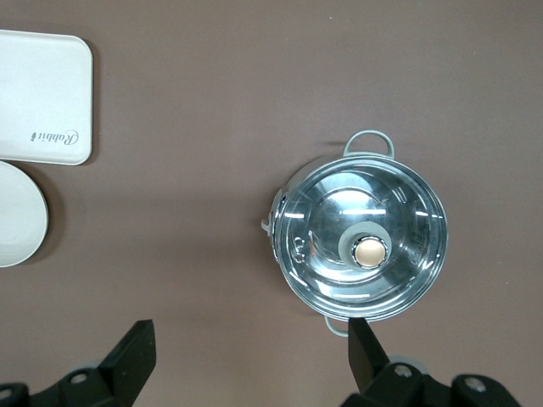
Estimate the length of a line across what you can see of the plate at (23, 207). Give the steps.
Real size ≈ 16.2 cm
Opposite edges: (24, 173), (24, 260)
Size in the image = 260 − 173 = 87 px
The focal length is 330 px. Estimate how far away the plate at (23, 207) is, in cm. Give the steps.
Distance from the camera = focal length × real size / size in the image = 330 × 16.2 / 87 = 61.4 cm
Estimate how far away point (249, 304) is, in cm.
62.3
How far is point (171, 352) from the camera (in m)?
0.64
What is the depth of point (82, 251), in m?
0.62
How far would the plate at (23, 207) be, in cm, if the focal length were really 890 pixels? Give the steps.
Distance from the camera = focal length × real size / size in the image = 890 × 16.2 / 87 = 165.7 cm
